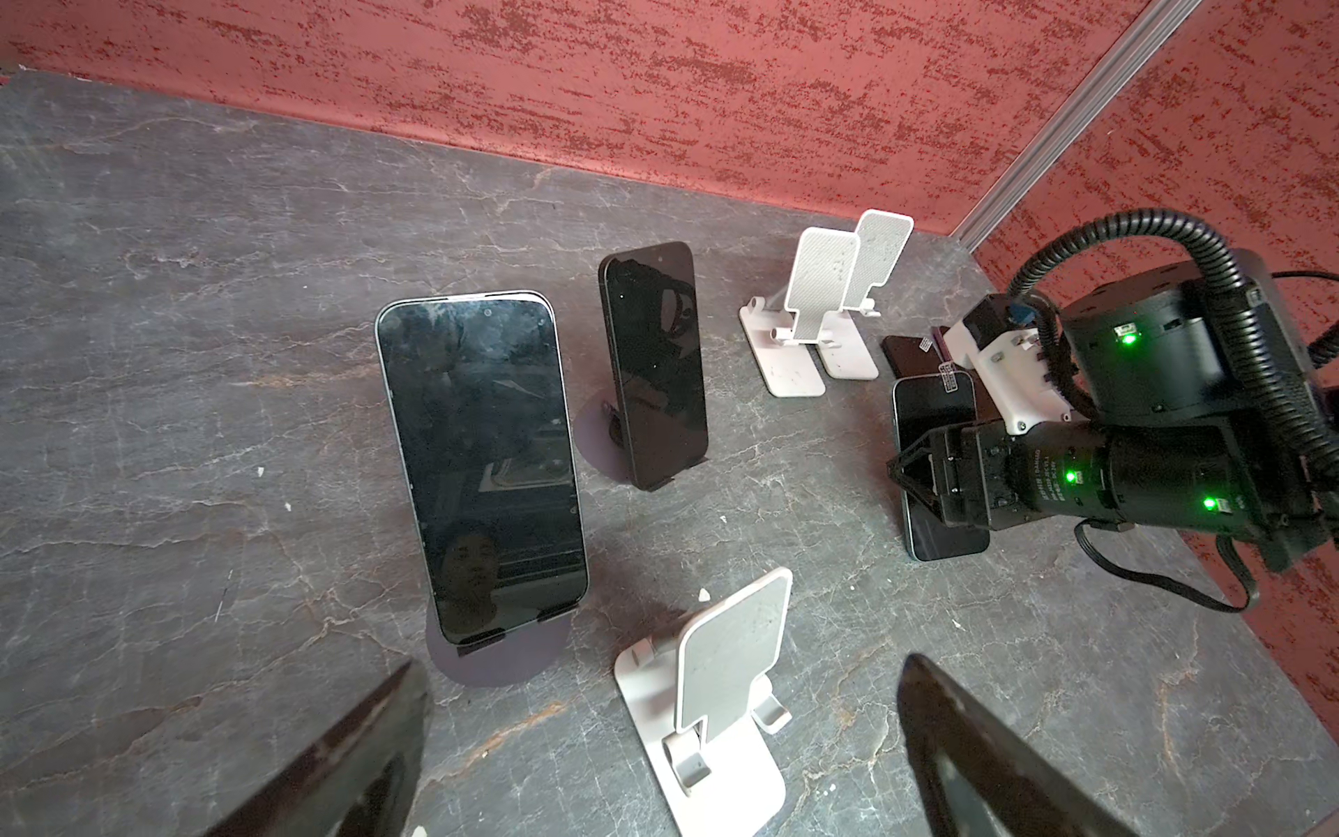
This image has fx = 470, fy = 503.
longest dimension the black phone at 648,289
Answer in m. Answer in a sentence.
The length of the black phone at 648,289 is about 0.146m.
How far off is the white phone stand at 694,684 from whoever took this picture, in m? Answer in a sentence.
The estimated depth of the white phone stand at 694,684 from the camera is 0.207m.
